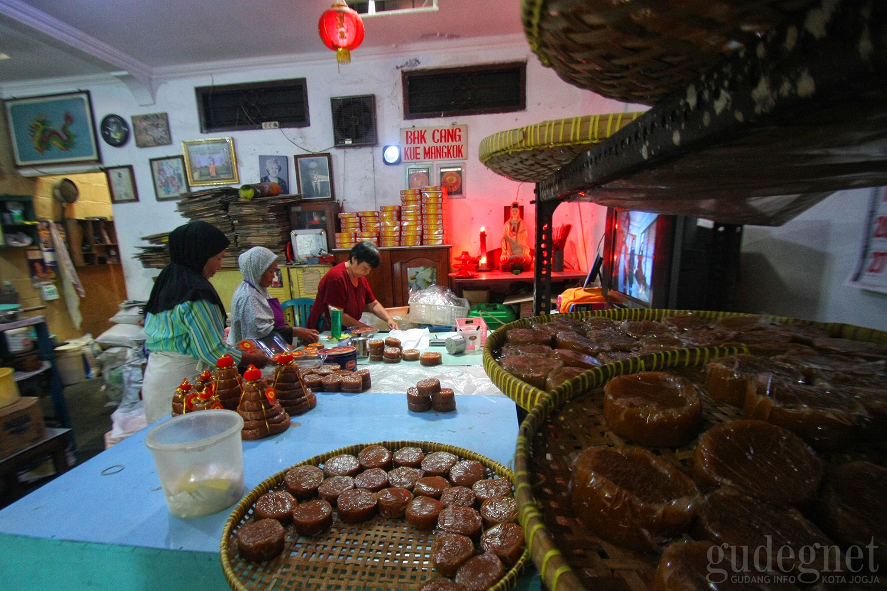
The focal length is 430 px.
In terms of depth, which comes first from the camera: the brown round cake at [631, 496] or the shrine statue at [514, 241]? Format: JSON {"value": "brown round cake"}
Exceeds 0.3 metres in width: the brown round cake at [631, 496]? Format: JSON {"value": false}
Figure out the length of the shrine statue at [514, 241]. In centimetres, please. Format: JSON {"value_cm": 40.7}
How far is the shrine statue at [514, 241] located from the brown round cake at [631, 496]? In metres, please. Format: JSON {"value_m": 2.173}
